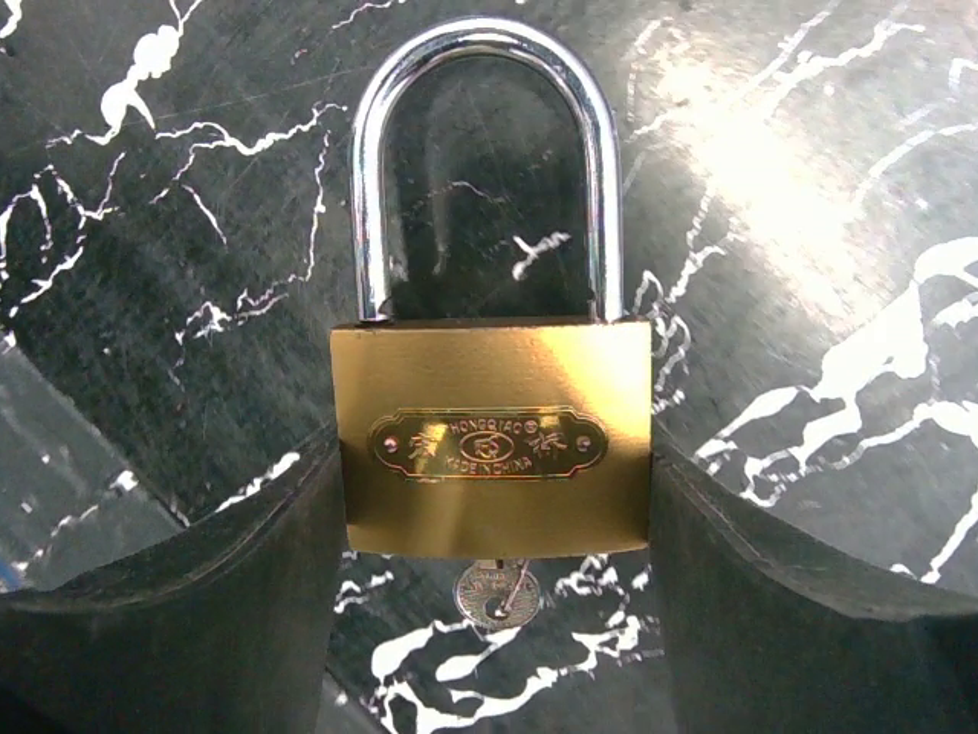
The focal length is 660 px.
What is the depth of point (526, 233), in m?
0.158
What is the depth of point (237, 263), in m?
0.169
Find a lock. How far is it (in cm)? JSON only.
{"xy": [491, 436], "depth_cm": 13.4}
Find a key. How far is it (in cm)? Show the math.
Location: (494, 592)
Opposite edges: (454, 596), (540, 596)
Apparent span = 540 - 454 = 86 px
Physical span ≈ 2.1 cm
Depth = focal length · physical span / apparent span = 660 · 2.1 / 86 = 16.1 cm
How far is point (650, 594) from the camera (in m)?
0.184
